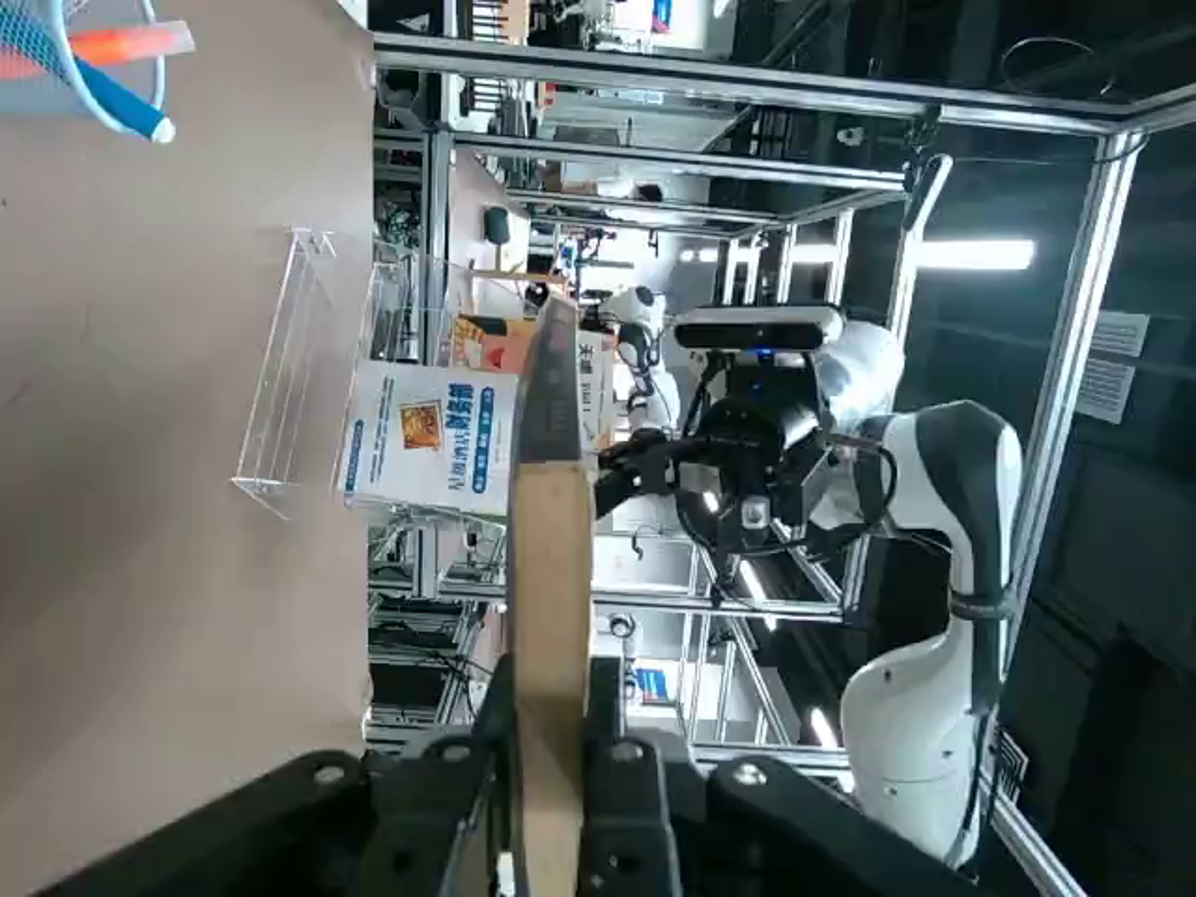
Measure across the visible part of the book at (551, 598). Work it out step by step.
Real span ≈ 1.3 cm
Edges: (509, 598), (589, 598)
Span in pixels = 589 - 509 = 80 px
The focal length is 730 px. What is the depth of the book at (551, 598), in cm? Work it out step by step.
Distance from the camera = focal length · real span / span in pixels = 730 · 1.3 / 80 = 11.9 cm
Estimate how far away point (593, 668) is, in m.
0.143
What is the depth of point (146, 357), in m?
0.580
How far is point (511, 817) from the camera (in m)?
0.124
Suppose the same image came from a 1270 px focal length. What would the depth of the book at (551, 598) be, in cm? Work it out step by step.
Distance from the camera = focal length · real span / span in pixels = 1270 · 1.3 / 80 = 20.6 cm
